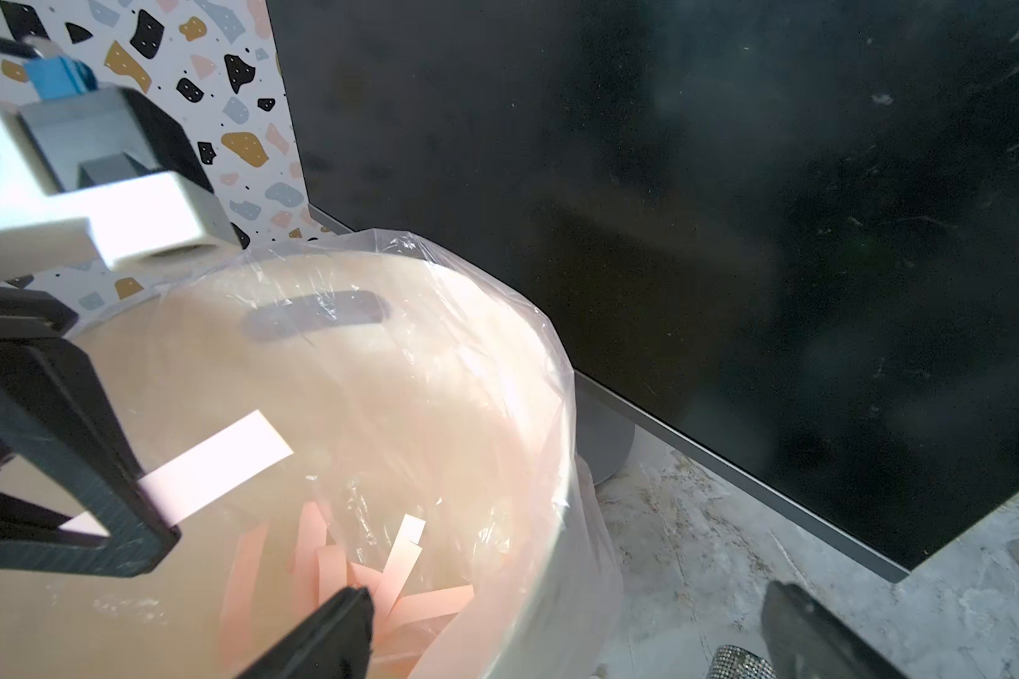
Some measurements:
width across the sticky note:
1.9cm
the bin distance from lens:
17.2cm
